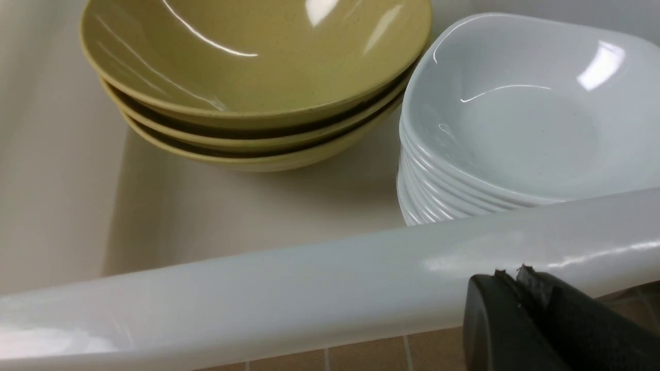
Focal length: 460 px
<question>Give the depth of the bowls at pixel (253, 66) relative to the camera. Tell me briefly.</question>
<answer>Its depth is about 37.8 centimetres.</answer>
<question>Give the depth of the point at (148, 224) relative to the camera. Tell me briefly.</question>
<answer>Its depth is about 34.7 centimetres.</answer>
<question>Give the depth of the point at (47, 264) relative to the camera. Tell me briefly.</question>
<answer>Its depth is about 33.7 centimetres.</answer>
<question>Give the depth of the point at (341, 310) relative to the camera. Tell me briefly.</question>
<answer>Its depth is about 14.3 centimetres.</answer>
